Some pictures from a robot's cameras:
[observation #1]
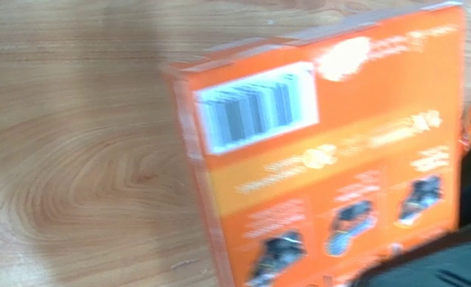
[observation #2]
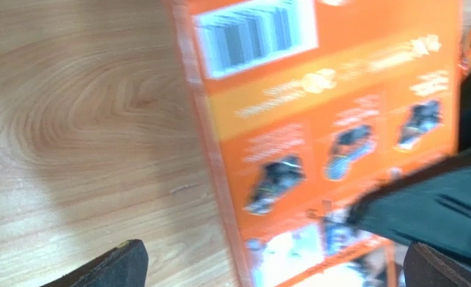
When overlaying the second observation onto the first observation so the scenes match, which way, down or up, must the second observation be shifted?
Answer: Down.
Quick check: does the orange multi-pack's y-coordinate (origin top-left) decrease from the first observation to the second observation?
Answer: Yes.
